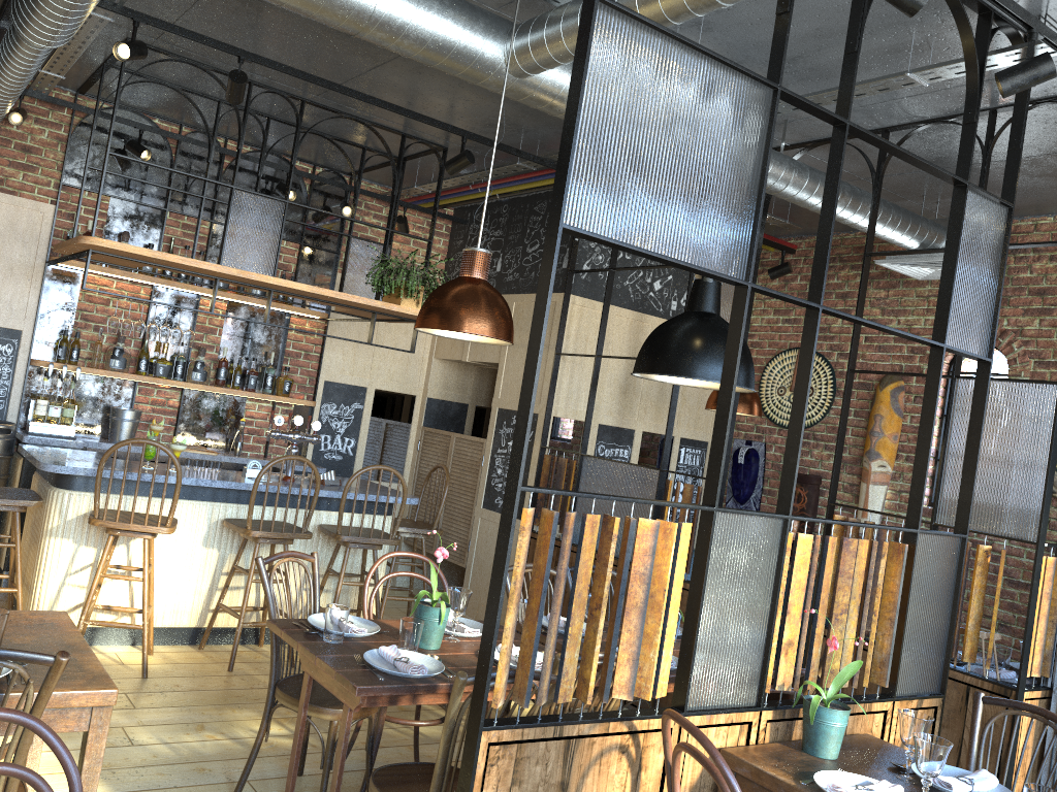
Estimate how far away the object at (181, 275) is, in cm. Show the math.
Endpoints: (184, 245), (182, 282)
Real span ≈ 27.2 cm
Span in the image = sqrt((184 - 182)^2 + (282 - 245)^2) = 37 px
Focal length ≈ 910 px
Depth = focal length * real span / span in the image = 910 * 27.2 / 37 = 669.0 cm
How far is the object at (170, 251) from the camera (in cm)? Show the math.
Endpoints: (171, 236), (168, 278)
Real span ≈ 30.5 cm
Span in the image = sqrt((171 - 168)^2 + (278 - 236)^2) = 42 px
Depth = focal length * real span / span in the image = 910 * 30.5 / 42 = 660.8 cm
